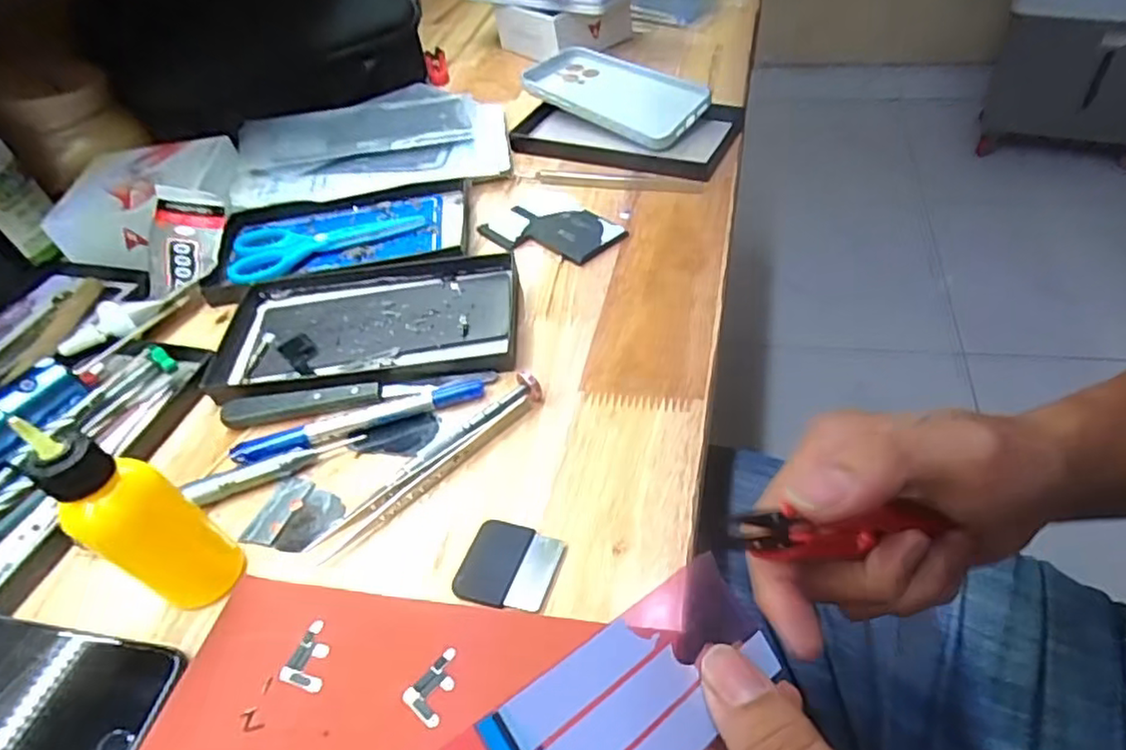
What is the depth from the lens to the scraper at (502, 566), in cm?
29.0
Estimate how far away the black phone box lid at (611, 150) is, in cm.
54.6
